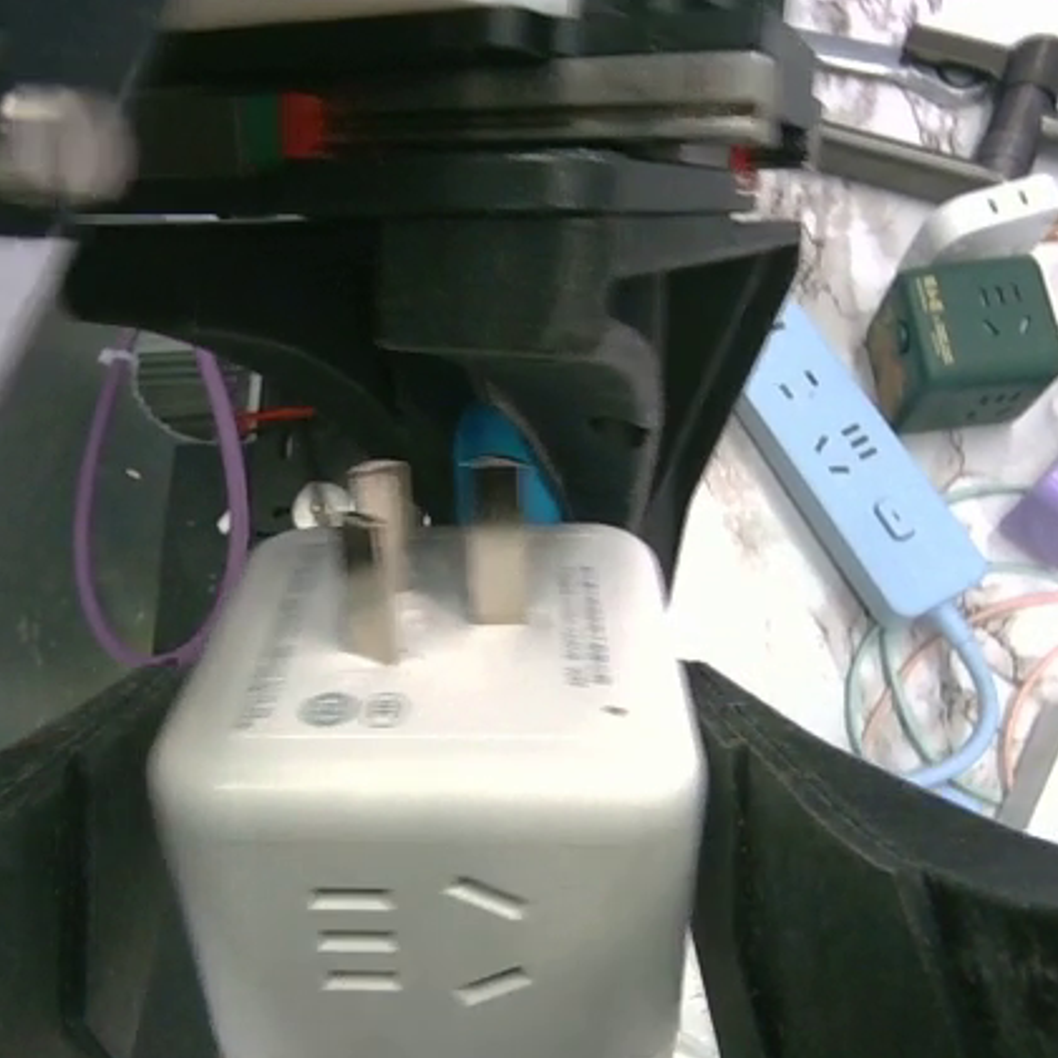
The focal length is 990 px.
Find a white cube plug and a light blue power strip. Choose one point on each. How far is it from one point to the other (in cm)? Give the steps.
White cube plug: at (434, 850), depth ≈ 9.7 cm
Light blue power strip: at (862, 484), depth ≈ 40.9 cm
Gap in the image plane ≈ 17.7 cm
Depth gap = 40.9 − 9.7 = 31.2 cm
Total distance = √(gap in the image plane² + depth gap²) = √(17.7² + 31.2²) = 35.9 cm
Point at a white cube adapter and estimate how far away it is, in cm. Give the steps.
Location: (434, 799)
Edges: (152, 789), (703, 796)
Size in pixels = √((703 − 152)² + (796 − 789)²) = 551 px
Physical size ≈ 5.6 cm
Distance from the camera = focal length × physical size / size in pixels = 990 × 5.6 / 551 = 10.1 cm
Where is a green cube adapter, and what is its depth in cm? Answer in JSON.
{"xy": [976, 333], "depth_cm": 39.4}
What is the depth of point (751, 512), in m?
0.444
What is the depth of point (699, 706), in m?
0.120
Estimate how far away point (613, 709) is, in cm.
10.1
